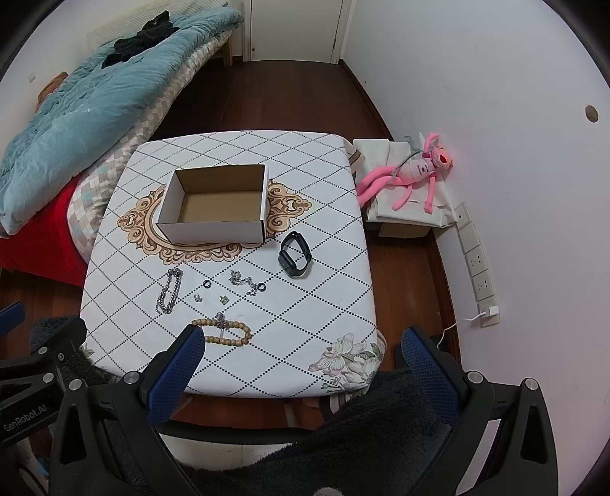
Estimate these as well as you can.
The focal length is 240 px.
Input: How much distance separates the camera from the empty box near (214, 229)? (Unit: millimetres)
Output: Roughly 342 millimetres from the viewpoint.
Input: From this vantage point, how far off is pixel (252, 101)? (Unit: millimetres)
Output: Approximately 1276 millimetres.
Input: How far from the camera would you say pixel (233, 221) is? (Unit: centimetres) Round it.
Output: I'd estimate 33 centimetres.
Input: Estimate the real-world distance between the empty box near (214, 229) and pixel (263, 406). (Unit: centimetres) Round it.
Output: Close to 60 centimetres.
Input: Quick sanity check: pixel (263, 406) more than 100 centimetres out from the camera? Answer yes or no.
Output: No
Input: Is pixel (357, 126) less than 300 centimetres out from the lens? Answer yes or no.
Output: Yes
